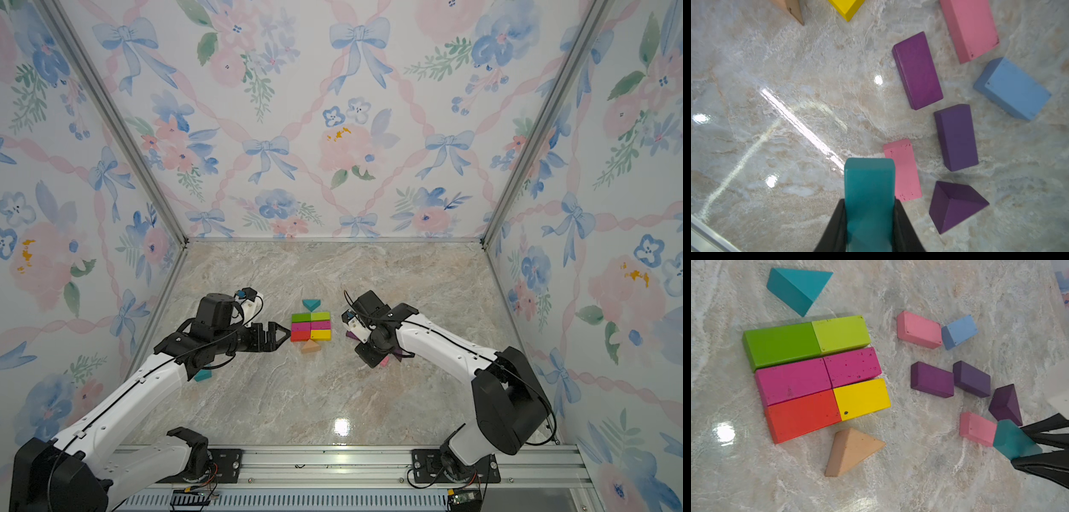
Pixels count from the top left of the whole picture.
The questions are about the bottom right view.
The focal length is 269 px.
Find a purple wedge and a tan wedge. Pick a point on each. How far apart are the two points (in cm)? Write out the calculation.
Purple wedge: pixel (1006, 405), depth: about 36.9 cm
Tan wedge: pixel (850, 452), depth: about 23.1 cm
Gap in the image plane: about 20.7 cm
Depth gap = 36.9 - 23.1 = 13.8 cm
Total distance = sqrt(gap in the image plane^2 + depth gap^2) = sqrt(20.7^2 + 13.8^2) = 24.9 cm
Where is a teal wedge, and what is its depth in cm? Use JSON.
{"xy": [799, 288], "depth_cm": 23.5}
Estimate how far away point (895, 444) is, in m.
0.29
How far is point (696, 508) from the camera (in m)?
0.19
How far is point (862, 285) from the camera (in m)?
0.31
